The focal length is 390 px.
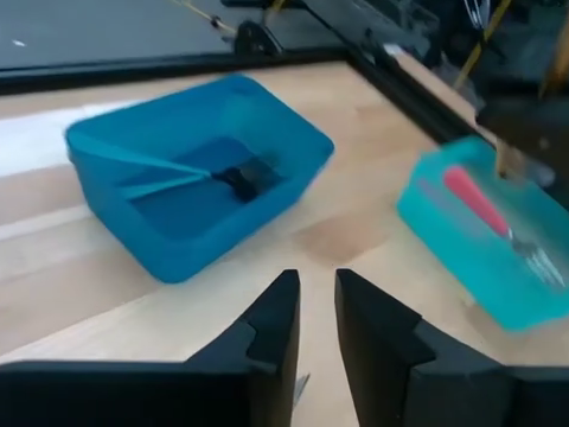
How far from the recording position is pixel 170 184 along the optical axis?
331 millimetres

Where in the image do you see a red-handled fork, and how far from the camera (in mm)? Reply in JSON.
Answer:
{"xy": [484, 206], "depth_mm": 338}

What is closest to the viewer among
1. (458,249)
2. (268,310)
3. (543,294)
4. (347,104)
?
(268,310)

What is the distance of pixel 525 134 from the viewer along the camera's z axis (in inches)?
4.64

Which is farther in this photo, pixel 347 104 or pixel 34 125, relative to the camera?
pixel 347 104

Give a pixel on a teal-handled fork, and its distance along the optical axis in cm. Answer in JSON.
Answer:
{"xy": [183, 182], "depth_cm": 33.7}

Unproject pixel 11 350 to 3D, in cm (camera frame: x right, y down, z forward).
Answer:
(-16.1, 8.1, 22.1)

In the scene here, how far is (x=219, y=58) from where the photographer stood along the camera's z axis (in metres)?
0.483

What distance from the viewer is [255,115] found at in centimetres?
38.1

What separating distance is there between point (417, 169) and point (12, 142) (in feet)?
1.189

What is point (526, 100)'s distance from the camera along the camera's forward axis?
0.365ft

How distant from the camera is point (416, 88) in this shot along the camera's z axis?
59.7 cm

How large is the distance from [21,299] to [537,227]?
0.466 m

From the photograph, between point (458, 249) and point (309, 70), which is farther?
point (309, 70)

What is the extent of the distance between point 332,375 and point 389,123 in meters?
0.370

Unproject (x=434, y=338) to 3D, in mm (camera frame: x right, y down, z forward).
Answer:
(26, 22, 66)

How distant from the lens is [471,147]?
0.430 meters

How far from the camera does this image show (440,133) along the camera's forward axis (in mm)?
537

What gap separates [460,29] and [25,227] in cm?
209.3
